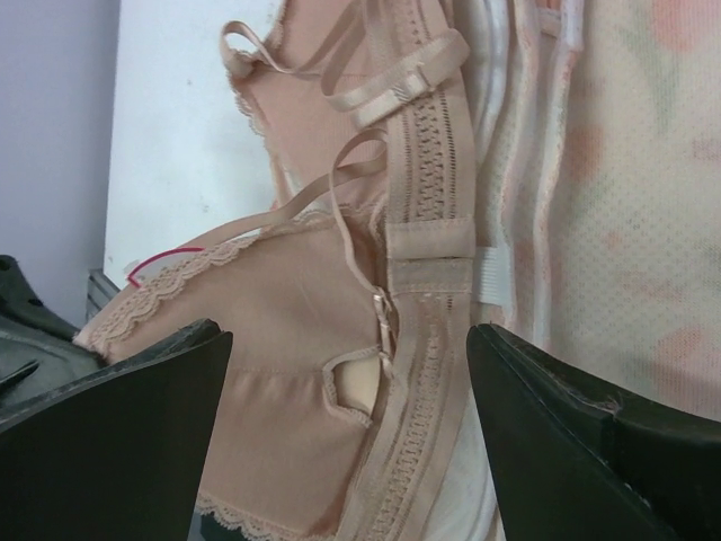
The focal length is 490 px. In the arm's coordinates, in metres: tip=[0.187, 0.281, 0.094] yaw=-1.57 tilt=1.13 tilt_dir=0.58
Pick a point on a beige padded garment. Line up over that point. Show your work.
Beige padded garment: pixel (304, 301)
Where the gripper would land: (439, 318)
Offset right in the image: about -0.059 m
Offset up in the image: about 0.004 m
Image right, in the arm's axes = (cos(yaw), sin(yaw)) = (cos(-1.57), sin(-1.57)) = (0.001, -1.000)
Image up, in the arm's axes = (-sin(yaw), cos(yaw)) = (1.000, 0.001)
Move = offset right * image right + offset up * image up = -0.059 * (0.001, -1.000) + 0.004 * (1.000, 0.001) = (0.004, 0.059) m
New position = tip + move = (0.187, 0.281) + (0.004, 0.059) = (0.191, 0.340) m
Distance to move = sqrt(0.004^2 + 0.059^2) = 0.059 m
Lined up before moving (within 0.02 m)? 0.059 >= 0.02, so no
